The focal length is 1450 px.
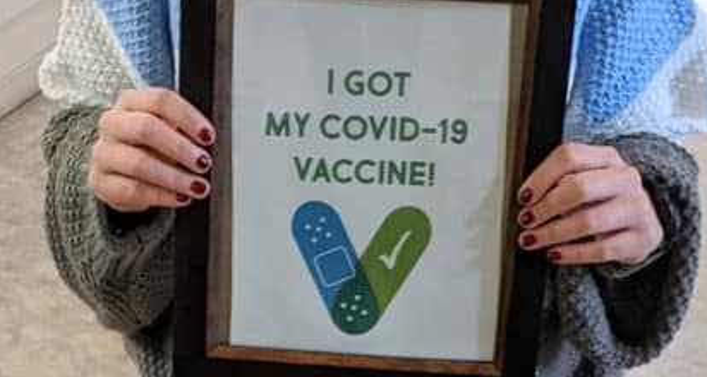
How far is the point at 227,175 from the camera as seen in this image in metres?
0.73

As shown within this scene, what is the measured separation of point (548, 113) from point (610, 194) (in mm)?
63

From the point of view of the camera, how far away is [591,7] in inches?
31.1

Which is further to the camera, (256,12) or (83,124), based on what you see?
(83,124)

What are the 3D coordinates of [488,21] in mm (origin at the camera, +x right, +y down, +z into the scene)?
(65, -81, 696)

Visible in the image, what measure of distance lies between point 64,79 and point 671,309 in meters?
0.37

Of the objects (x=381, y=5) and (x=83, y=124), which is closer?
(x=381, y=5)

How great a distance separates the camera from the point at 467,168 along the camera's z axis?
28.5 inches

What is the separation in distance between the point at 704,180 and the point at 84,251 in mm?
1672

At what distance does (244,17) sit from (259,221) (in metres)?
0.11

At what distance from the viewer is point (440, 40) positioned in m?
0.70

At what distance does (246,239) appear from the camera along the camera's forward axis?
2.44ft

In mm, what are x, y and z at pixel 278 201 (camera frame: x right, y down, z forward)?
(-38, 7, 736)

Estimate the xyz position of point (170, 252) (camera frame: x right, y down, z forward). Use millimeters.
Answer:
(-100, 35, 793)

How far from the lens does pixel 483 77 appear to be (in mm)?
710

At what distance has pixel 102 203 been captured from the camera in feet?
2.52

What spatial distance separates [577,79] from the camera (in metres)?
0.81

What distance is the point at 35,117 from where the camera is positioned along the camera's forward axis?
7.64 feet

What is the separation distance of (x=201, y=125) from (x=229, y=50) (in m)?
0.04

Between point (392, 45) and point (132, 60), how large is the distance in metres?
0.17
